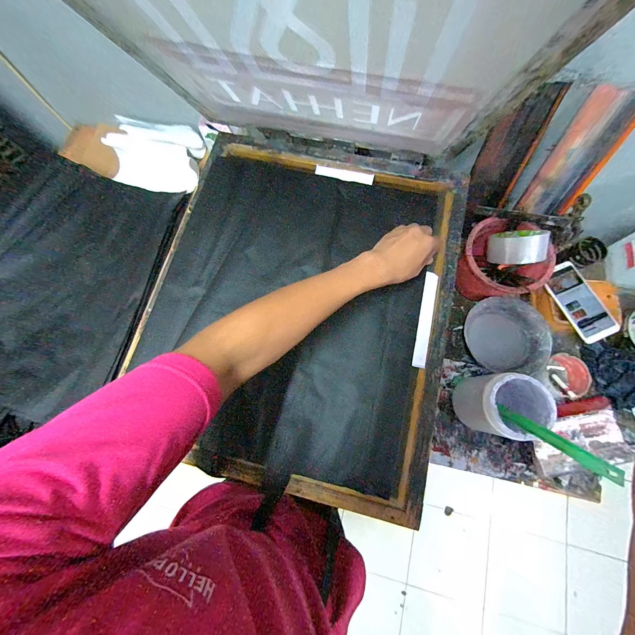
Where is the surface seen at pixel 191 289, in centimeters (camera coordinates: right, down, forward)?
(-21.9, -4.9, 48.1)

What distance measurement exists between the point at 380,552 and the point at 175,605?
140.2 cm

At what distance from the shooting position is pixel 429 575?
3.735ft

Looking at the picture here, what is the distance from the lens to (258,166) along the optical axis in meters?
0.54

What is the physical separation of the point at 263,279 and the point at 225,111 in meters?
0.29

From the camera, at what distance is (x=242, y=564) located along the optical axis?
252 millimetres

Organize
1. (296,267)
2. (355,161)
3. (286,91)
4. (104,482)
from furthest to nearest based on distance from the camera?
(355,161) → (296,267) → (286,91) → (104,482)

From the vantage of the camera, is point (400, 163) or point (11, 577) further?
point (400, 163)

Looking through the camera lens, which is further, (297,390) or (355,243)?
(355,243)

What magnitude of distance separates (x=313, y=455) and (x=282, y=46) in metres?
0.49

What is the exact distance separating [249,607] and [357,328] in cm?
33.6

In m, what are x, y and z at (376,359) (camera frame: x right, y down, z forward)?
(0.094, 0.066, 0.438)

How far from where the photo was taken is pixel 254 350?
289mm

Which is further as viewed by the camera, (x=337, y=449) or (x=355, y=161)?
(x=355, y=161)

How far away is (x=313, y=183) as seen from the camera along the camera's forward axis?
0.52m

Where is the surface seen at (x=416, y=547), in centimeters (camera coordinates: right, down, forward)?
(42.2, 98.6, 118.2)

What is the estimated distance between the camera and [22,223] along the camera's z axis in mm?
639

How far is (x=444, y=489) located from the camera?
4.033 feet

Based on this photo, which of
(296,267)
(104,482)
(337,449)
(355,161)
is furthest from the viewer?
(355,161)

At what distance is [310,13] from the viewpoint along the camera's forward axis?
8.45 inches

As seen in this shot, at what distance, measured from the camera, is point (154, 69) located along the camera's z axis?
0.36 meters

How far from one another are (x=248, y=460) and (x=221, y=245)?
36.2 centimetres

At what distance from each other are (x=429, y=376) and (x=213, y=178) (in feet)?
1.74
